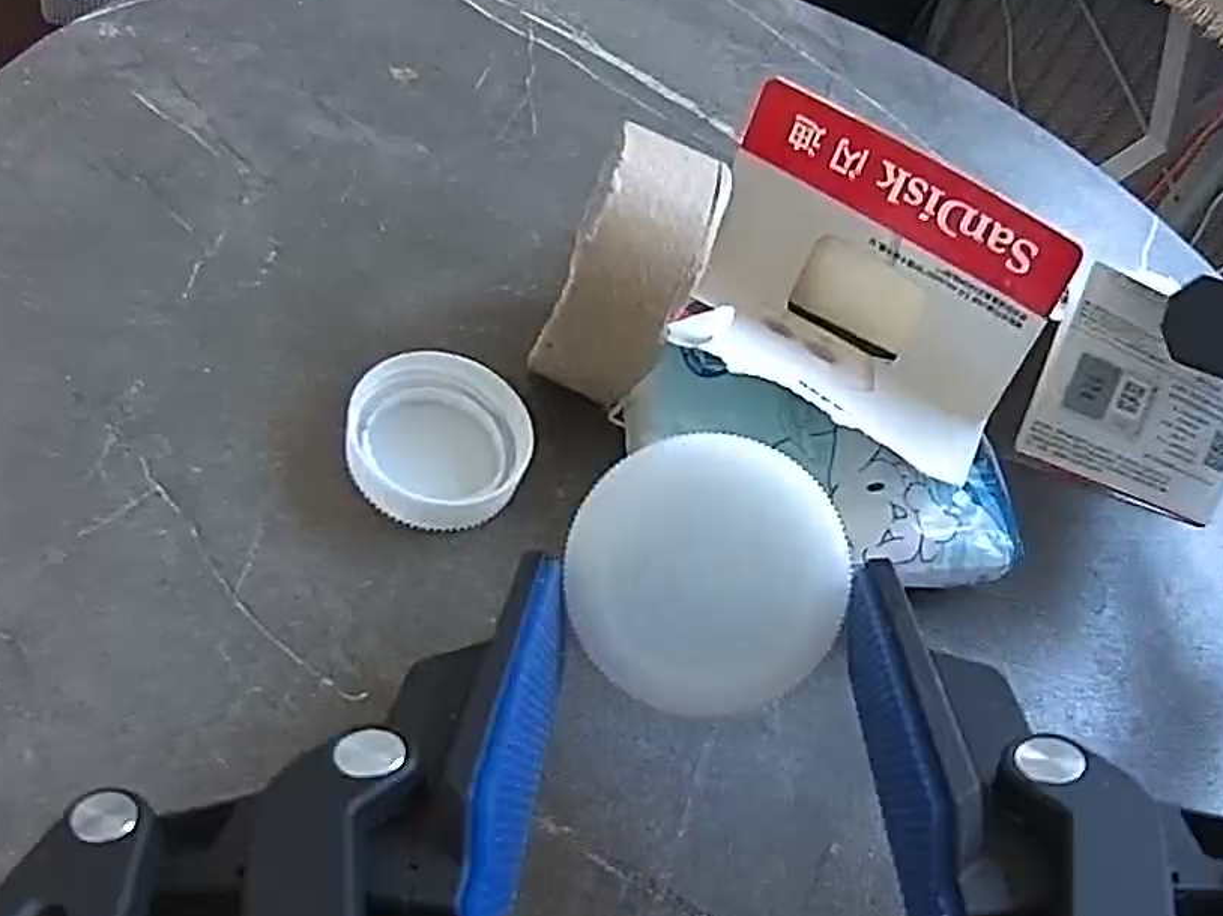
<question>If a sideways scanning beam hits the cardboard tube after the white bottle cap at 440,440, is it travelling toward the right or left?</question>
<answer>right</answer>
<question>To approach the cardboard tube from the side facing the white bottle cap at 440,440, do I come in from the right or left, in the camera view?</question>
<answer>left</answer>
